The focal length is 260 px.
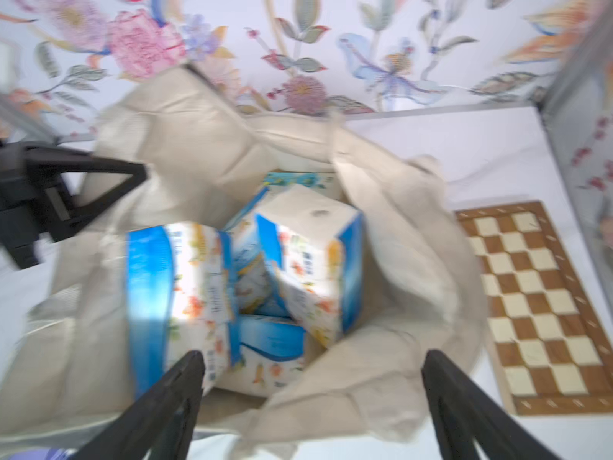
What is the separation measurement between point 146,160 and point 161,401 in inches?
9.26

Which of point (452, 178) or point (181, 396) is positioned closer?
point (181, 396)

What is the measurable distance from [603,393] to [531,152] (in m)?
0.331

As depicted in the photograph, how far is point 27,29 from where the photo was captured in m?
0.478

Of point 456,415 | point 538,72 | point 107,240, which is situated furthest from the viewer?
point 538,72

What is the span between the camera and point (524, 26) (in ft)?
1.276

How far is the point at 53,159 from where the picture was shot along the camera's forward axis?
0.194 meters

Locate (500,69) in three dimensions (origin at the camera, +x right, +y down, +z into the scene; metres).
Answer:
(0.356, -0.274, 0.453)

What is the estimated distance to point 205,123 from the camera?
26.5 cm

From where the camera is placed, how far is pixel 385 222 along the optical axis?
208mm

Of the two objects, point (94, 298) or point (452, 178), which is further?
point (452, 178)

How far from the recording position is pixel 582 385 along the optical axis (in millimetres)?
286

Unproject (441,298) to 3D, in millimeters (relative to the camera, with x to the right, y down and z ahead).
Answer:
(98, 46, 187)

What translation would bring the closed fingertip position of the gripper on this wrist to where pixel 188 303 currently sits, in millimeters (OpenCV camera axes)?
(-101, 9, 122)

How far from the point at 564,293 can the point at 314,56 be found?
0.511 meters

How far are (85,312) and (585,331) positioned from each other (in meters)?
0.519

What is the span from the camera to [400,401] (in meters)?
0.155

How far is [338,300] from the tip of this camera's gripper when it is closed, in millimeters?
145

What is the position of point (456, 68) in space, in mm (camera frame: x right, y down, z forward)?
(280, -281, 462)

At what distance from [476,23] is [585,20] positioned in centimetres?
15.5

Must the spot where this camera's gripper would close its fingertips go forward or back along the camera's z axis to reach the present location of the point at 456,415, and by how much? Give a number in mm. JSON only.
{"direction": "back", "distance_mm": 18}

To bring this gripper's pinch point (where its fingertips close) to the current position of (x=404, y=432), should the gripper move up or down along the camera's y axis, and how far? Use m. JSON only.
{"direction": "down", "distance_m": 0.057}

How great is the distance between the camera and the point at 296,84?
521 millimetres

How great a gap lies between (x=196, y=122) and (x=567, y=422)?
520 mm

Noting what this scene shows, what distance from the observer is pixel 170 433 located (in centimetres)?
8.4

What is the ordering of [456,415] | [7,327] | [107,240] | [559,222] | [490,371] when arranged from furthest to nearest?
[7,327]
[559,222]
[490,371]
[107,240]
[456,415]

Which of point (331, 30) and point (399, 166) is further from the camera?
point (331, 30)
